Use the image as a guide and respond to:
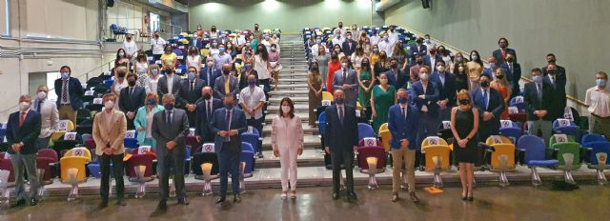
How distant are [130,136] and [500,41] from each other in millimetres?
9301

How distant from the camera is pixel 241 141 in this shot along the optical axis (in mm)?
8867

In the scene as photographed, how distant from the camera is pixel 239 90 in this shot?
11734 mm

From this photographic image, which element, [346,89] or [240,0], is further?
[240,0]

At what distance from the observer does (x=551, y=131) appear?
9.99m

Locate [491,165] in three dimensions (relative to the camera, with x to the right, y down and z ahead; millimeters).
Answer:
(3456, 1016, 9070)

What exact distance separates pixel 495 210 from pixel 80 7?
17.6 m

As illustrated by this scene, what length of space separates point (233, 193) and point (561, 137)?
630 centimetres

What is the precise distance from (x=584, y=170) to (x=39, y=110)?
10455 mm

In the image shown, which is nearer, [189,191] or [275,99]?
[189,191]

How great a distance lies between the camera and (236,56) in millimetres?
16281

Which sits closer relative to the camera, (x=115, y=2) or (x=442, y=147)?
(x=442, y=147)

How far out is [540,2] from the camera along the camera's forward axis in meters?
12.9

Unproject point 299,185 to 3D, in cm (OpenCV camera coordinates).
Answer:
(-10, 138, 900)

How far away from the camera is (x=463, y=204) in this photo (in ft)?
25.3

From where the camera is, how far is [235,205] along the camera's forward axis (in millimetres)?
7906

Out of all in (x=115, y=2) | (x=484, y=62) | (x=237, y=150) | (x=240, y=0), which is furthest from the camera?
(x=240, y=0)

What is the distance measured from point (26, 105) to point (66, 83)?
2735 mm

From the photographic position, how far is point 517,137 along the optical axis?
32.9ft

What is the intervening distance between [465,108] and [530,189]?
7.02 ft

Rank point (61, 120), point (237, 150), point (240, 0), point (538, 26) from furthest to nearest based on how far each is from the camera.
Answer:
point (240, 0)
point (538, 26)
point (61, 120)
point (237, 150)

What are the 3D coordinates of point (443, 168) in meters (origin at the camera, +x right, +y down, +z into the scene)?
(2.53, 1.05, 8.91)

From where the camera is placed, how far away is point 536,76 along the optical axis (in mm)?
10000
